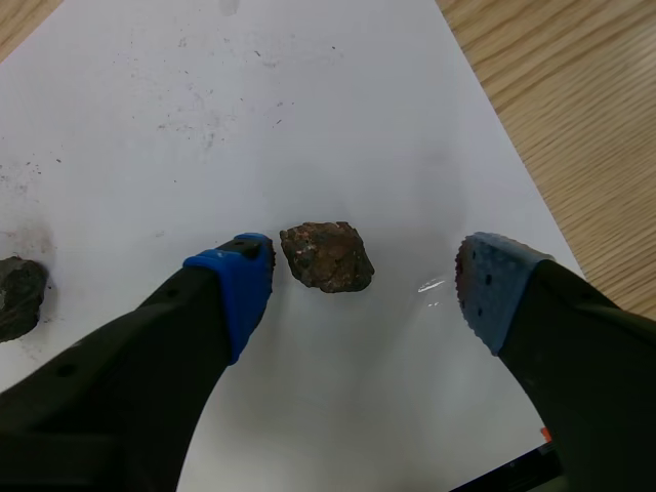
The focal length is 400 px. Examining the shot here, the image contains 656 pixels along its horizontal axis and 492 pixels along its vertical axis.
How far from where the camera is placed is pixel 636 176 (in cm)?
11.4

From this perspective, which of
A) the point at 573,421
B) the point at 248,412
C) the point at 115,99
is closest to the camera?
the point at 573,421

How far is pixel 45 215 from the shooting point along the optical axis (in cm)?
11.9

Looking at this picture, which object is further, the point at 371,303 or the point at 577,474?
the point at 371,303

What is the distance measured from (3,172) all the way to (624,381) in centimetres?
16.0

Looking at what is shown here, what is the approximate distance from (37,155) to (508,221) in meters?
0.137

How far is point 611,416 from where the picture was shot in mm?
76

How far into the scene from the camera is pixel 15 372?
14.1 centimetres

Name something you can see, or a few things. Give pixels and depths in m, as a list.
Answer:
- white paper sheet [309, 93]: 0.106 m
- brown mineral [328, 256]: 0.105 m
- darker mineral [15, 297]: 0.117 m

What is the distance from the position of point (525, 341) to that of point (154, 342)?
0.281 feet

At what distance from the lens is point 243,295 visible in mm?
112

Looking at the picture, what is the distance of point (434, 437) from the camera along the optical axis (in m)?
0.153

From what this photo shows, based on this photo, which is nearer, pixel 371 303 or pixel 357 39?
pixel 357 39

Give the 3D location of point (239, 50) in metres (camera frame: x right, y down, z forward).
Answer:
(-0.024, -0.052, 0.102)

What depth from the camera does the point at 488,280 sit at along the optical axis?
0.113 metres

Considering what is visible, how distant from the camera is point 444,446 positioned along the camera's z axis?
6.08 inches

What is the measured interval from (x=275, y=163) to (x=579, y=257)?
0.097m

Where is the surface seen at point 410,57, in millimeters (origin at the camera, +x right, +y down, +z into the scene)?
(20, -50, 103)
